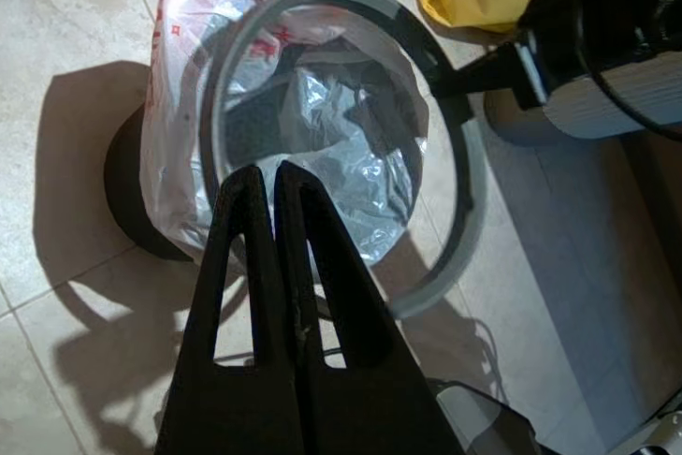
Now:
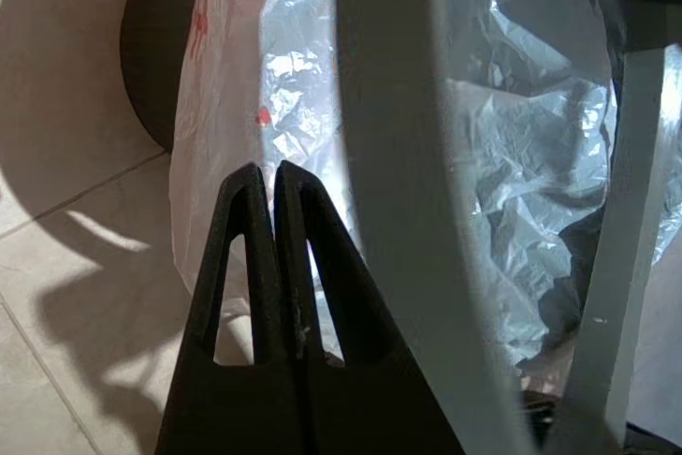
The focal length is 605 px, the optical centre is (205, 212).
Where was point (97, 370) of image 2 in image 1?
[96, 407]
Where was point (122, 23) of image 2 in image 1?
[108, 165]
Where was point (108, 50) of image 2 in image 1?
[100, 182]
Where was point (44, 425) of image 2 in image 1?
[59, 451]
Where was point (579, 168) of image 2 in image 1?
[347, 180]
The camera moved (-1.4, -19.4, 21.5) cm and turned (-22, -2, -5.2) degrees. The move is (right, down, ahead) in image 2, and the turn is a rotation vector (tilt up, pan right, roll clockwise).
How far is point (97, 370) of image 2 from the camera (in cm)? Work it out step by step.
Same point in image 1: (96, 407)
Lens distortion: small
Without the rotation = (96, 407) rotated by (22, 2, 5.2) degrees = (116, 159)
Shift in y = 159 − 370 = -211 px
Pixels from centre = 159 − 212 = -53 px
Depth = (focal length × move down − pixels from centre × move ahead) ÷ shift = (605 × (-19.4) − (-53) × 21.5) ÷ (-211) = (-11737 − (-1139.5)) ÷ (-211) = -10597.5 ÷ (-211) = 50.2 cm
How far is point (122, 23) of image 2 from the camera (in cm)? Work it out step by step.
Same point in image 1: (108, 165)
Lens distortion: small
Without the rotation = (108, 165) rotated by (22, 2, 5.2) degrees = (136, -97)
Shift in y = -97 − 23 = -120 px
Pixels from centre = -97 − 212 = -309 px
Depth = (focal length × move down − pixels from centre × move ahead) ÷ shift = (605 × (-19.4) − (-309) × 21.5) ÷ (-120) = (-11737 − (-6643.5)) ÷ (-120) = -5093.5 ÷ (-120) = 42.4 cm
